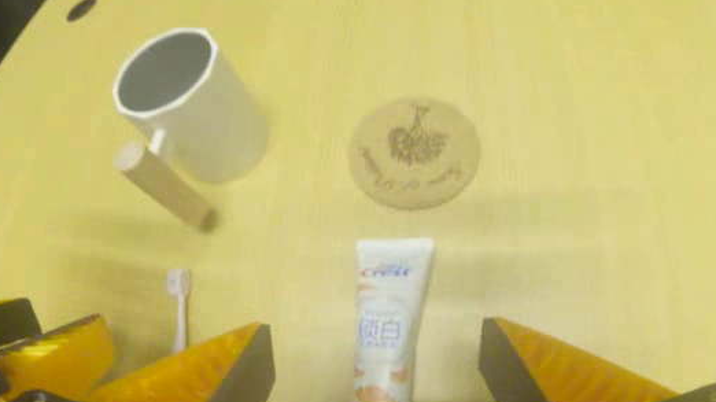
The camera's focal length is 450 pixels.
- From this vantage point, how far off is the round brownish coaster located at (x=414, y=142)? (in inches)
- Its depth is about 12.0 in.
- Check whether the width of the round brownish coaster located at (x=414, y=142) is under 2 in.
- No.
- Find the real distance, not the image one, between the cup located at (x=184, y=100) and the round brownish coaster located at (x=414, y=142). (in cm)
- My estimate is 15.3 cm.
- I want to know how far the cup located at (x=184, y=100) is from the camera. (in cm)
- I'd say 23.8 cm.
